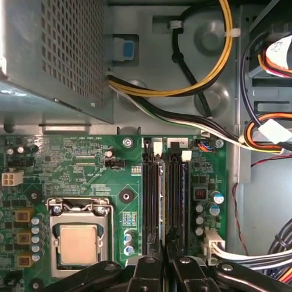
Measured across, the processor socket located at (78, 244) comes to 3.0 cm.
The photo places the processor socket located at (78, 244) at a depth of 19.0 cm.
